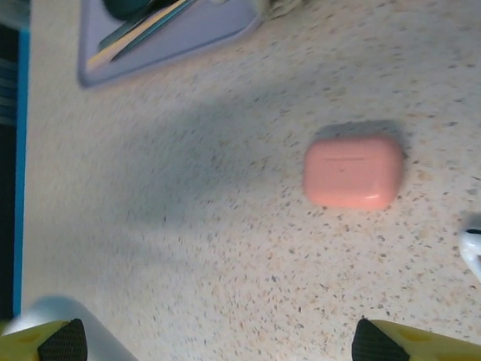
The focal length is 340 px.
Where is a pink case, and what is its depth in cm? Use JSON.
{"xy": [351, 172], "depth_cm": 20.2}
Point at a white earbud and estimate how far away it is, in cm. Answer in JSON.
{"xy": [474, 238], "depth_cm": 16.8}
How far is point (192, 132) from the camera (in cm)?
32.4
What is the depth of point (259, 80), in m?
0.274
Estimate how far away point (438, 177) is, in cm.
19.0
